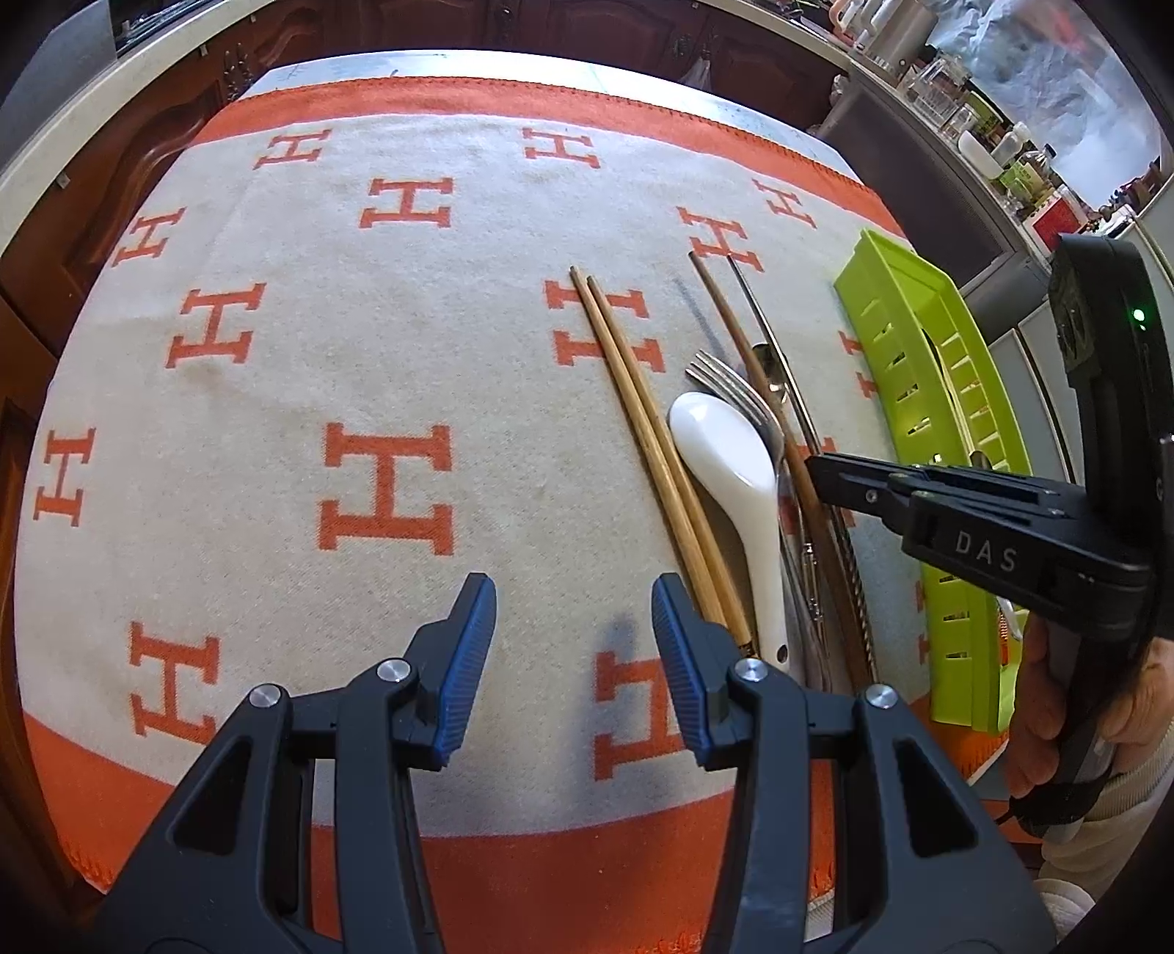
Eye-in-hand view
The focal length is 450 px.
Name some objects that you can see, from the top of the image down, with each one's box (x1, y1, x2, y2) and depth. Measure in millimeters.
1. wooden chopstick: [587, 276, 753, 648]; 147 mm
2. metal spoon: [752, 343, 789, 404]; 190 mm
3. silver fork: [685, 351, 833, 691]; 187 mm
4. white ceramic spoon: [668, 392, 803, 681]; 157 mm

